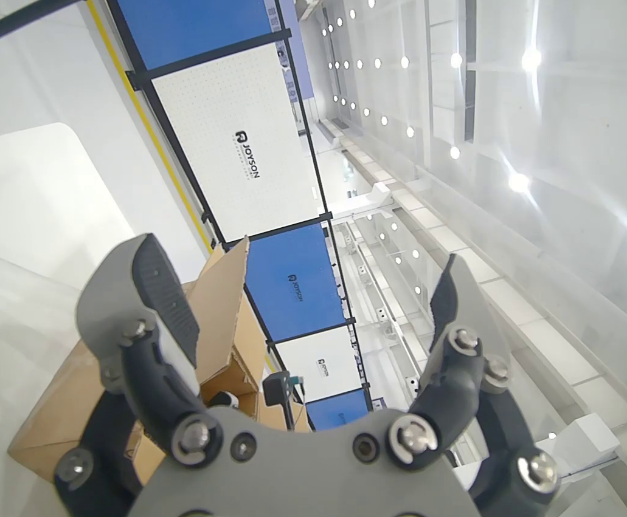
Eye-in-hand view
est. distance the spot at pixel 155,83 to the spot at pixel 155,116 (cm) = 22.9
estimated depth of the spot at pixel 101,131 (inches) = 59.5
